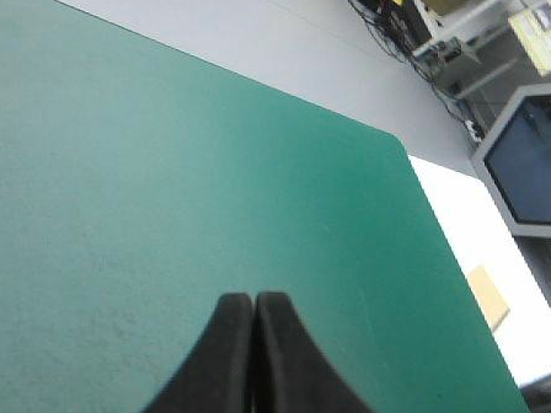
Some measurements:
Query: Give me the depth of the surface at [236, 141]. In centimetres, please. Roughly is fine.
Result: 68 cm
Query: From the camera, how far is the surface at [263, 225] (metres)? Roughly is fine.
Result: 0.64 m
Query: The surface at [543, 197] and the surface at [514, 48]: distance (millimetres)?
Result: 1241 mm
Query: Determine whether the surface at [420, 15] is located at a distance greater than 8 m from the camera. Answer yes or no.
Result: no
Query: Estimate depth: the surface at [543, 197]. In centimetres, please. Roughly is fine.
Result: 392 cm
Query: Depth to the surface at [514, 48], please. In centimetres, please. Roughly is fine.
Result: 449 cm
